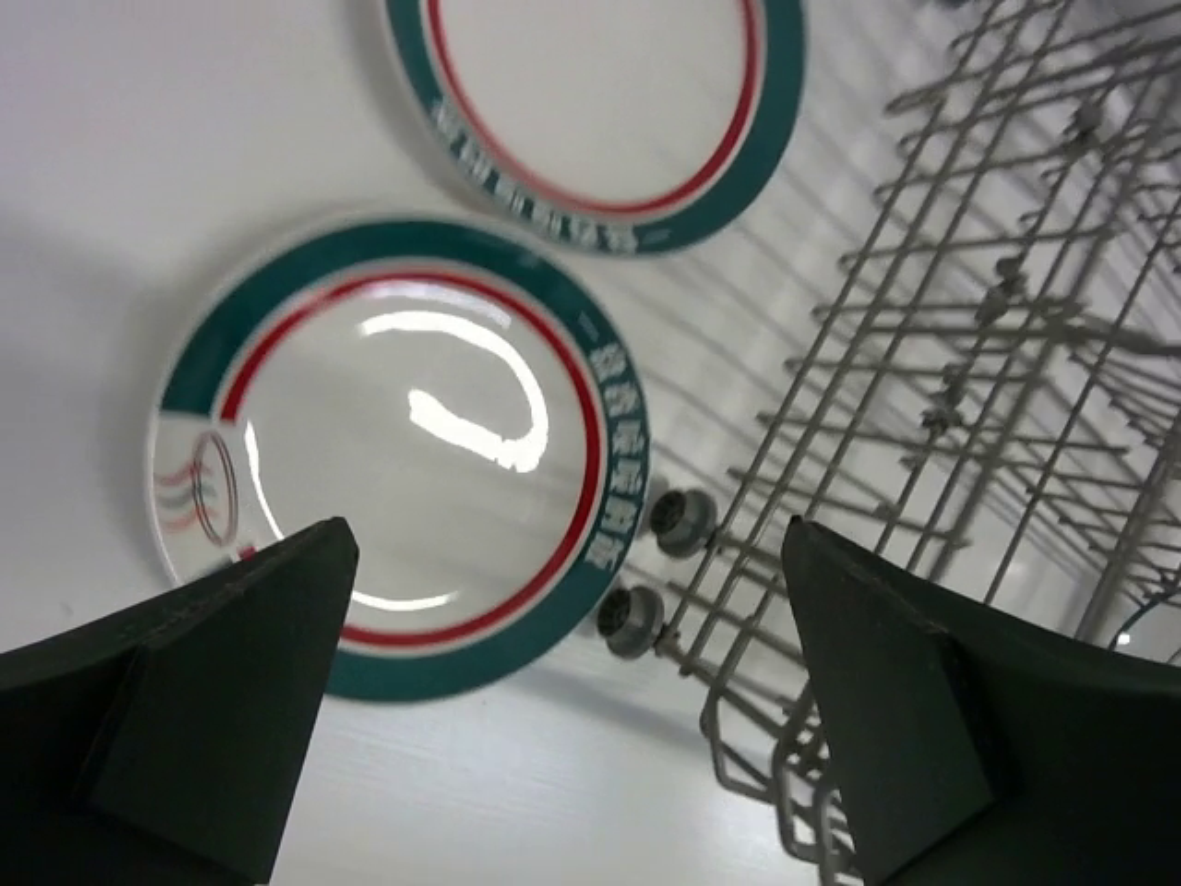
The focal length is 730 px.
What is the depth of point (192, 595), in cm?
9.9
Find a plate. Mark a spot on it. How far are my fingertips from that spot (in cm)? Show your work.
Where the fingertips would meet: at (564, 534), depth ~ 14.9 cm
Plate: at (408, 377), depth ~ 29.4 cm
Forward = object depth - fingertip depth = 29.4 - 14.9 = 14.5 cm
Right of the fingertips ~ -7.0 cm
Down from the fingertips ~ -4.5 cm
Total distance = sqrt(forward**2 + right**2 + down**2) = sqrt(14.5**2 + (-7.0)**2 + (-4.5)**2) = 16.7 cm
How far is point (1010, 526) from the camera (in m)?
0.490
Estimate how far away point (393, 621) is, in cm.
30.3
